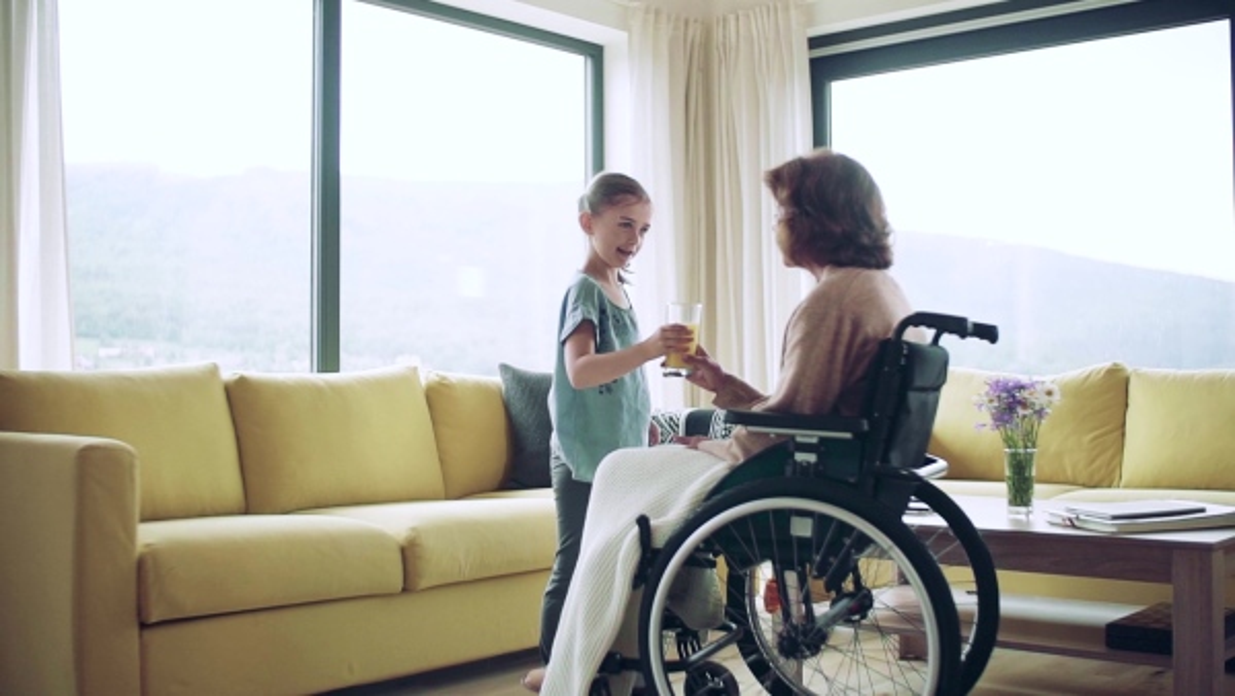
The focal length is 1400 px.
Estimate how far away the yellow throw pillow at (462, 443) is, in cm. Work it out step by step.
Edges: (461, 375), (483, 493)
True size ≈ 36.0 cm
Size in the image = √((483 − 461)² + (493 − 375)²) = 120 px
Depth = focal length × true size / size in the image = 1400 × 36.0 / 120 = 420.0 cm
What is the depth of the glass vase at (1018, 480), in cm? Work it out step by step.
Edges: (1020, 448), (1020, 520)
True size ≈ 16.7 cm
Size in the image = 520 − 448 = 72 px
Depth = focal length × true size / size in the image = 1400 × 16.7 / 72 = 324.7 cm
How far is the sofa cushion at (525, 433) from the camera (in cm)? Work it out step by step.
Edges: (525, 369), (525, 489)
True size ≈ 36.5 cm
Size in the image = 489 − 369 = 120 px
Depth = focal length × true size / size in the image = 1400 × 36.5 / 120 = 425.8 cm
